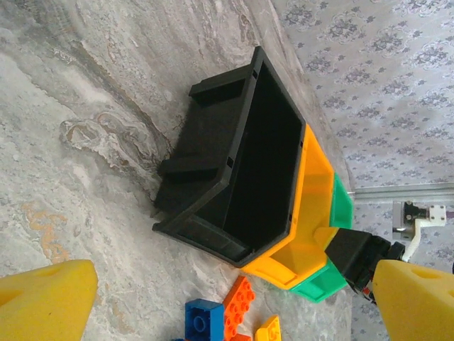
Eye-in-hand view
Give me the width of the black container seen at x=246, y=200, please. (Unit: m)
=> approximately 0.133 m
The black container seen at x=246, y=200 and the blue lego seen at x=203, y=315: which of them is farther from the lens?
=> the black container
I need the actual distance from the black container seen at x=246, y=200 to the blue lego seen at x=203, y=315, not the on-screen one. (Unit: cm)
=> approximately 12.5 cm
